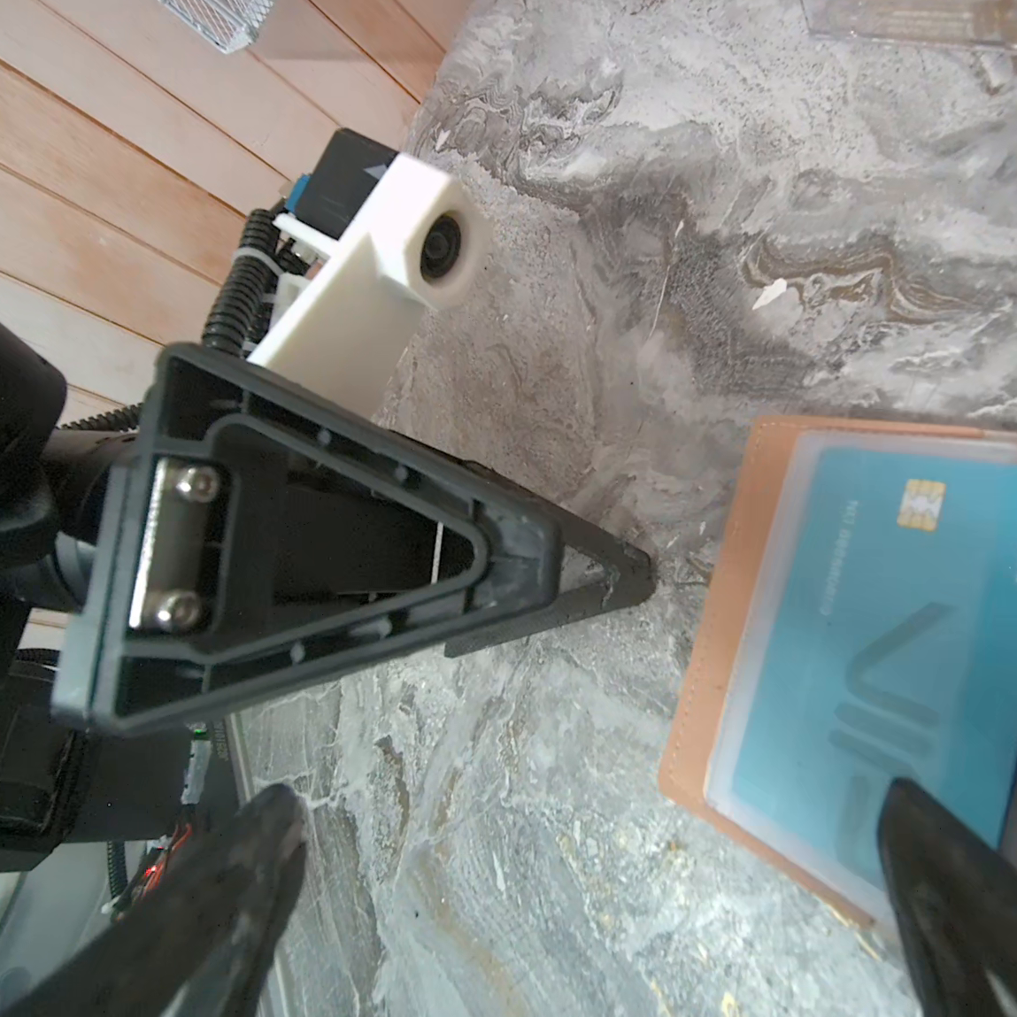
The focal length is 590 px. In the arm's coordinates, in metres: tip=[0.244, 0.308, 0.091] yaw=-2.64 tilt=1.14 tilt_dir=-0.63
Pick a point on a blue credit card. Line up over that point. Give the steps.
Blue credit card: pixel (902, 657)
Going straight down, the gripper lands at: (768, 815)
Offset right in the image ~ 0.037 m
Offset up in the image ~ 0.028 m
Image right, in the arm's axes = (cos(yaw), sin(yaw)) = (cos(-2.64), sin(-2.64)) = (-0.877, -0.481)
Image up, in the arm's axes = (-sin(yaw), cos(yaw)) = (0.481, -0.877)
Move = offset right * image right + offset up * image up = 0.037 * (-0.877, -0.481) + 0.028 * (0.481, -0.877) = (-0.019, -0.042) m
New position = tip + move = (0.244, 0.308) + (-0.019, -0.042) = (0.225, 0.266) m
Distance to move = sqrt((-0.019)**2 + (-0.042)**2) = 0.046 m
Lined up before moving (within 0.02 m)? 0.046 >= 0.02, so no
